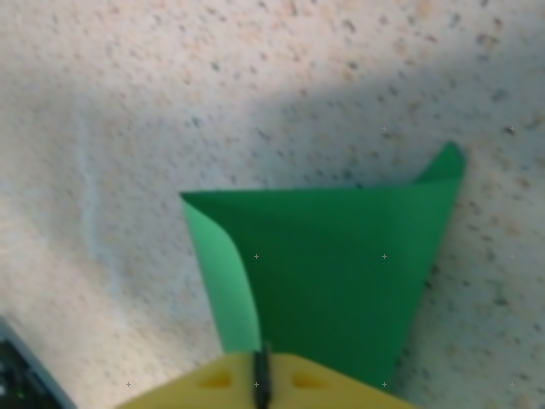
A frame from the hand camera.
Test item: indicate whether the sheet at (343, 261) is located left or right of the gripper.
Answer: The side of the gripper that the sheet at (343, 261) is on is the right.
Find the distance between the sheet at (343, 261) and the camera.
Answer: Looking through the camera, the sheet at (343, 261) is about 5.1 inches away.
